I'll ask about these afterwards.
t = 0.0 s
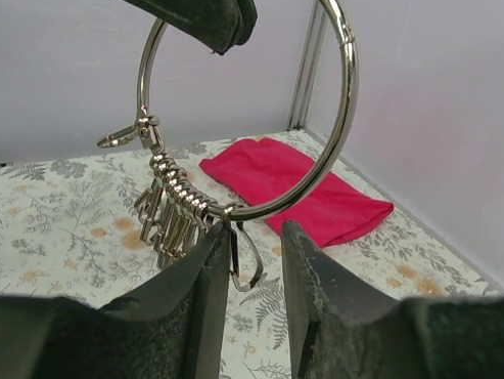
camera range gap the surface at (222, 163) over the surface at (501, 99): 168 millimetres
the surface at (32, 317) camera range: 34 millimetres
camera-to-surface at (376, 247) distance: 644 millimetres
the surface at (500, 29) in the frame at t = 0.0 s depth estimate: 560 millimetres
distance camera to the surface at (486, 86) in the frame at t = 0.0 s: 594 millimetres
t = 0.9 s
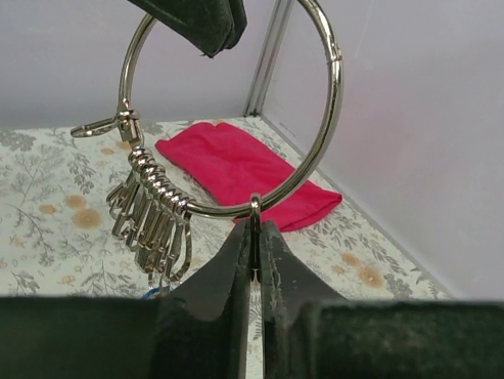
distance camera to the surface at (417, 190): 694 millimetres
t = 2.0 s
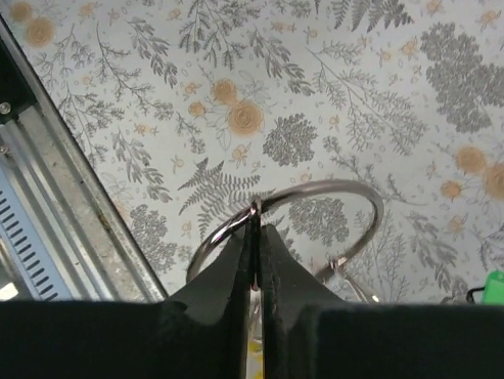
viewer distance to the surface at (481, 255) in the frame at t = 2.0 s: 411 millimetres
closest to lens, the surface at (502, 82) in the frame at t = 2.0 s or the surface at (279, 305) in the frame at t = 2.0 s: the surface at (279, 305) in the frame at t = 2.0 s
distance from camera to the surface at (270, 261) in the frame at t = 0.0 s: 582 millimetres
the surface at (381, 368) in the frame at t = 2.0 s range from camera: 31 millimetres
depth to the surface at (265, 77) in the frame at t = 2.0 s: 461 millimetres
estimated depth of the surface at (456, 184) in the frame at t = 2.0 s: 422 millimetres
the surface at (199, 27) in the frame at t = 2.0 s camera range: 478 millimetres
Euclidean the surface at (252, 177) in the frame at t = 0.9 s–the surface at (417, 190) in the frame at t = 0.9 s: 291 millimetres
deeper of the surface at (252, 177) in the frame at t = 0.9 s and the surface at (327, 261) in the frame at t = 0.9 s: the surface at (252, 177) in the frame at t = 0.9 s
